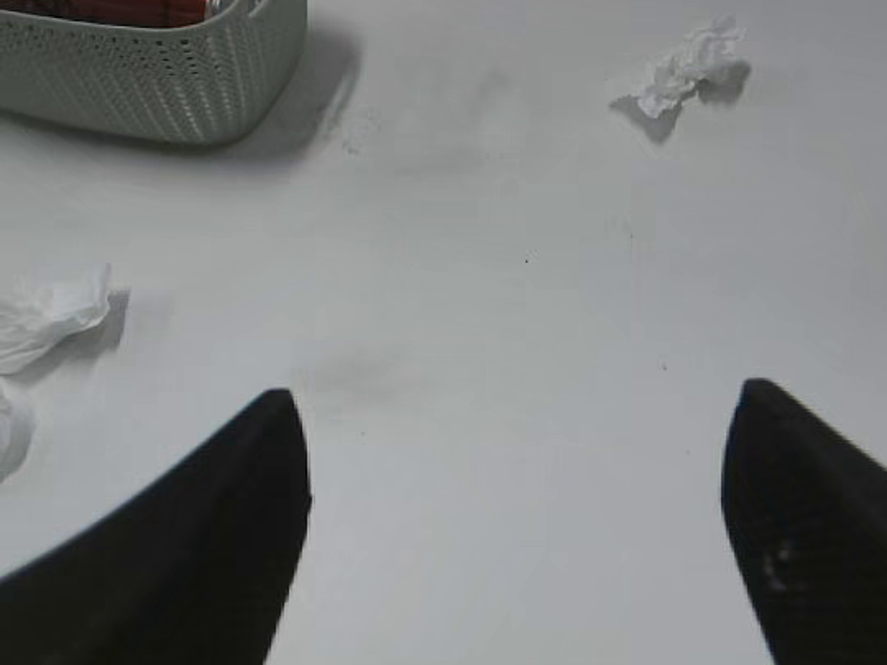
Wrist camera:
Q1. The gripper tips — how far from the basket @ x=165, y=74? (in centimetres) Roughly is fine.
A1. roughly 36 centimetres

